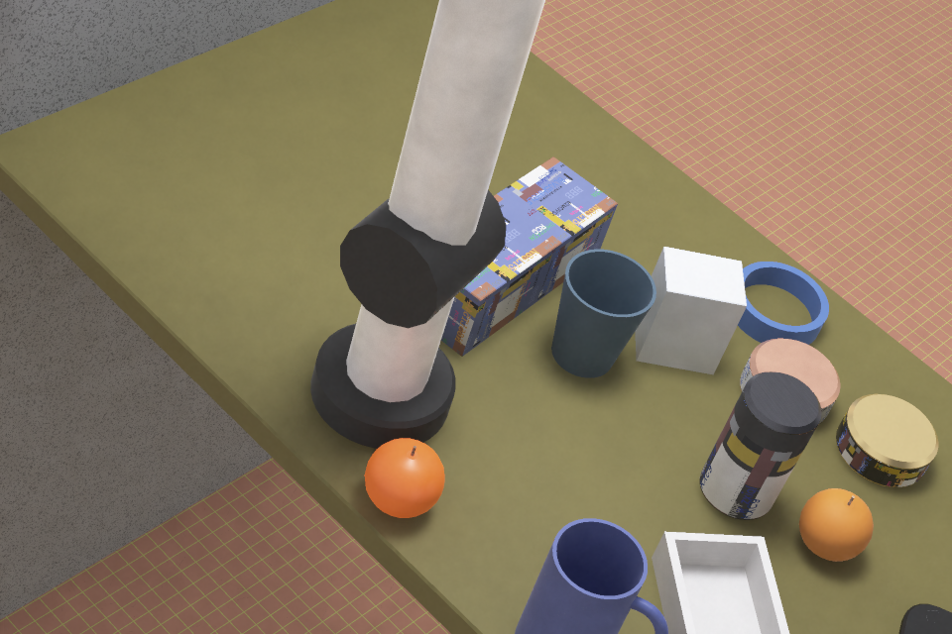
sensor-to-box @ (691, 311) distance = 1.56 m.
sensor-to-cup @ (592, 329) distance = 1.53 m.
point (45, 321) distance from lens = 1.87 m.
